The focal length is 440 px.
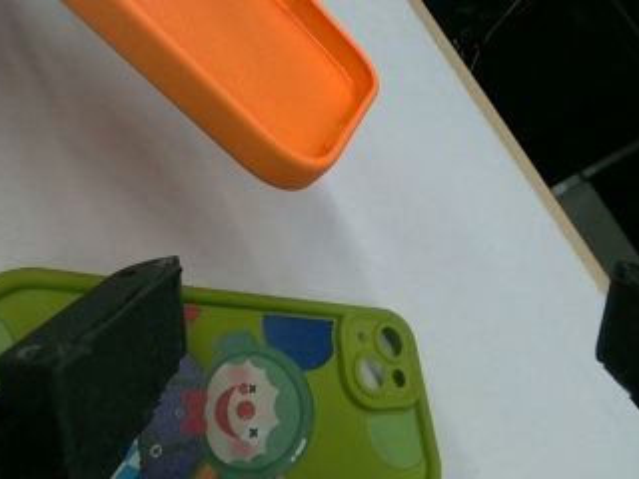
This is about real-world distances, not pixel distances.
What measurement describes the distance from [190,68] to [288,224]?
0.345 feet

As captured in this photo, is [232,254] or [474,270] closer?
[232,254]

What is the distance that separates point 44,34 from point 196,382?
5.57 inches

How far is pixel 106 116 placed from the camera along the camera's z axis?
0.17 meters

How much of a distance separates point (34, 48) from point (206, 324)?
120 millimetres

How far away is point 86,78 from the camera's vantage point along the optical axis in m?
0.17

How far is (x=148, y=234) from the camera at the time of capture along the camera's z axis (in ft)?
0.51

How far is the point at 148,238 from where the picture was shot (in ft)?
0.50

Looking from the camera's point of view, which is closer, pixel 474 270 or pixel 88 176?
pixel 88 176

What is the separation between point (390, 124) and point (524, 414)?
0.19 meters

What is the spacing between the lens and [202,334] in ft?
0.45

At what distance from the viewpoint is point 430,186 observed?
0.27 meters

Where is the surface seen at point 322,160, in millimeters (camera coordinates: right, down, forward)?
(1, -19, 104)

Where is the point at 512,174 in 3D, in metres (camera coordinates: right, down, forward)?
(0.163, -0.055, 0.356)

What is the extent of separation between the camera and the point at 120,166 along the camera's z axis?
0.525 ft

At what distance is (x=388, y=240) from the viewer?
22.5 cm
